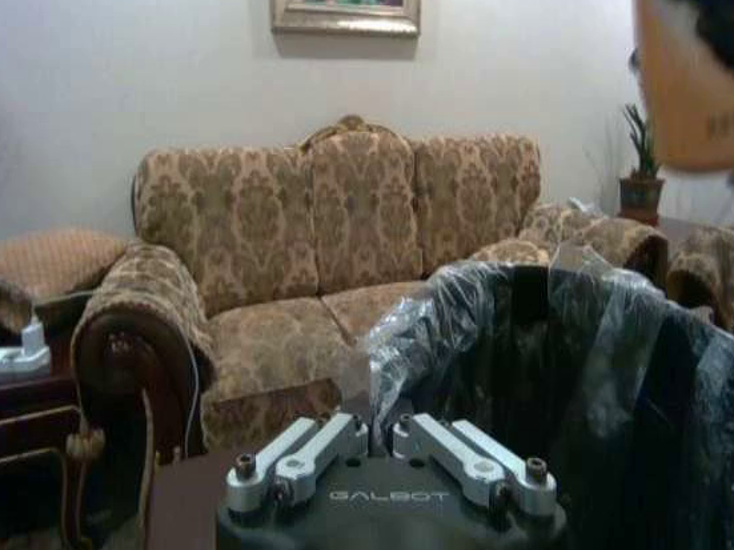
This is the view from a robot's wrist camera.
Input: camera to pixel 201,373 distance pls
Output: I'd say 137 cm.
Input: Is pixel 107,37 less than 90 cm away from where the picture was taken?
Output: No
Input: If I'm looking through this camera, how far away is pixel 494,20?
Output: It's about 252 cm away.
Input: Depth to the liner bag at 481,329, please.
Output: 34 cm from the camera.
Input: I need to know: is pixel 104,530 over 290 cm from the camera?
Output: No
